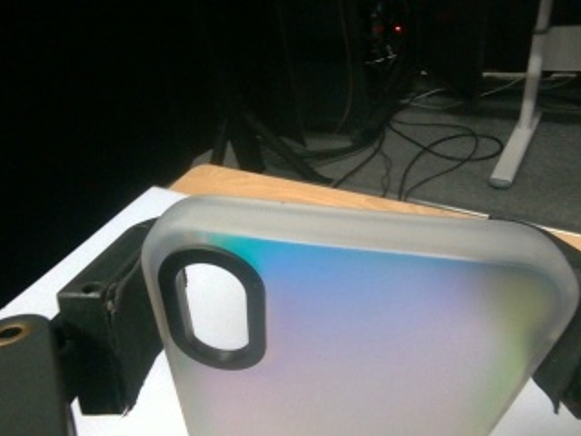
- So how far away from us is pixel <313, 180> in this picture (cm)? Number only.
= 160.0
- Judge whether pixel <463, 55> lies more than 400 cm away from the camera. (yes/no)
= no
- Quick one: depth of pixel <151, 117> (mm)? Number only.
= 1327
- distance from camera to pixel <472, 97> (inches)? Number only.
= 61.0
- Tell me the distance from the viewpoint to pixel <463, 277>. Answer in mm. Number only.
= 63
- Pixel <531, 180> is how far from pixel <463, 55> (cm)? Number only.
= 55.9
